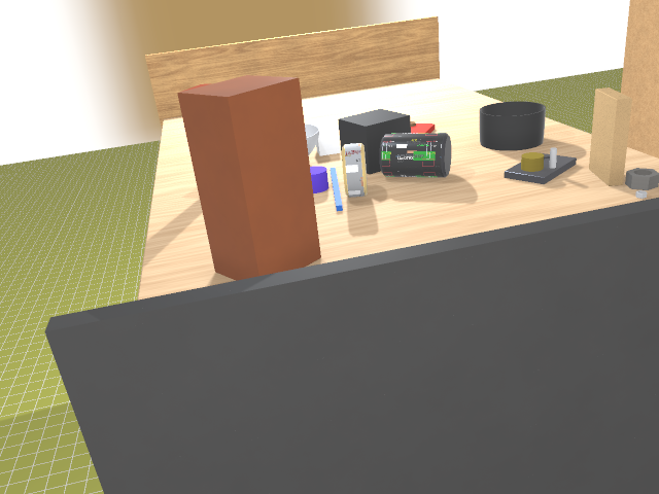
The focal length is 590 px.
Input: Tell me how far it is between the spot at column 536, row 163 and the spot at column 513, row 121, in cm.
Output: 15.9 centimeters.
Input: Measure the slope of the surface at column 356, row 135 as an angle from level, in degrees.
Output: 90°.
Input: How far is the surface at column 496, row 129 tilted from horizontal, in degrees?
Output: 89°.
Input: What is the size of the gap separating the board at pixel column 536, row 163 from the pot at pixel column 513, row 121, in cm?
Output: 6.0 centimeters.
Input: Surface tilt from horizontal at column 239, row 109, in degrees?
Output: 90°.
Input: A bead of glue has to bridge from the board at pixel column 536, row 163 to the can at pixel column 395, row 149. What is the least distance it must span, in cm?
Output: 9.1 centimeters.
